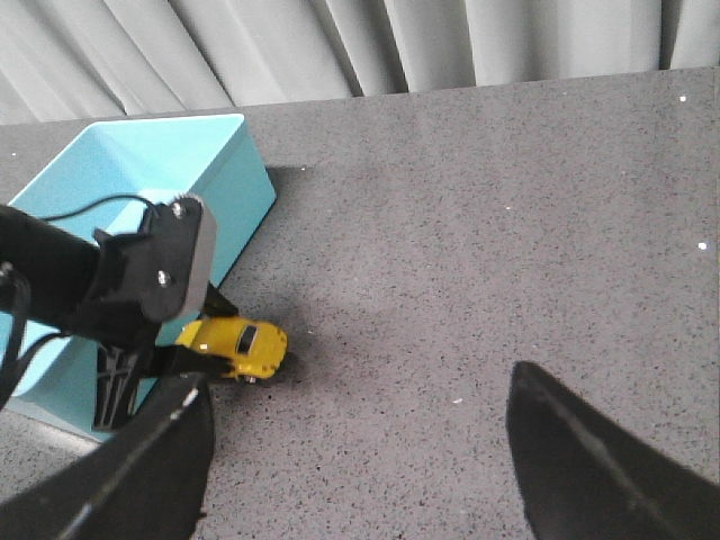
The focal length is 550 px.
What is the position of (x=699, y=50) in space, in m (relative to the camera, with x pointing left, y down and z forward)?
(-0.329, -0.199, 0.536)

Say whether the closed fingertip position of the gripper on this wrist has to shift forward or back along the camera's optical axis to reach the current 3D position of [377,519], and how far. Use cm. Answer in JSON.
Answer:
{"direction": "forward", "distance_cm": 23.2}

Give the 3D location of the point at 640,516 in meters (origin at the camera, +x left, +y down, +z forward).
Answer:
(-0.033, 0.030, 0.065)

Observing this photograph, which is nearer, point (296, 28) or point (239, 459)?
point (239, 459)

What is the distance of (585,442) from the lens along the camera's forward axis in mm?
81

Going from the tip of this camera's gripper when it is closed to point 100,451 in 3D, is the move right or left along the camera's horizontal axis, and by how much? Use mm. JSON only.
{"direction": "left", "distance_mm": 41}

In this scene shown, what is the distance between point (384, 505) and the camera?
13.90 inches

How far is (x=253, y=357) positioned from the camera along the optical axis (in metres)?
0.420

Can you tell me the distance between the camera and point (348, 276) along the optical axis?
0.503 meters

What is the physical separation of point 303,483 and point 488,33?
19.28 inches

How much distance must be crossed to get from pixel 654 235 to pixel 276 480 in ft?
1.095

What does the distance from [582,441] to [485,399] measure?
0.311m

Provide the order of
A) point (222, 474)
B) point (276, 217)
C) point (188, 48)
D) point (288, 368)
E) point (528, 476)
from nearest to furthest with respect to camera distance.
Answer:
point (528, 476) < point (222, 474) < point (288, 368) < point (276, 217) < point (188, 48)

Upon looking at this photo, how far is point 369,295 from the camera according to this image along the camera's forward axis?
479mm

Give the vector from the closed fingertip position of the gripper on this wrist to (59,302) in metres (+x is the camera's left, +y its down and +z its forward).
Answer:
(0.166, -0.007, 0.190)

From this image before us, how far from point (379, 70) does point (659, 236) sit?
408 millimetres

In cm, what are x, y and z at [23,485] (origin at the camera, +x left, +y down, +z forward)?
(27.5, 18.8, 46.0)

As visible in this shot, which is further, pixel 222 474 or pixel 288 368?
pixel 288 368

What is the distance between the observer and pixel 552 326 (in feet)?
1.314

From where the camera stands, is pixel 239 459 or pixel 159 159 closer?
pixel 239 459

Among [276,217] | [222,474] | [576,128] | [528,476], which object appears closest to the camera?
[528,476]

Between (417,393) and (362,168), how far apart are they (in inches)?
11.41

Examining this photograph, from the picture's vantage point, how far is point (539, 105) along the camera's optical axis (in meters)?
0.583

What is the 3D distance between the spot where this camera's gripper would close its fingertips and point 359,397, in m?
0.305

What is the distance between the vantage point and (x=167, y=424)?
0.089 meters

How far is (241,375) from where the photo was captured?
0.429m

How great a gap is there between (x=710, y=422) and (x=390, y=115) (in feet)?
1.512
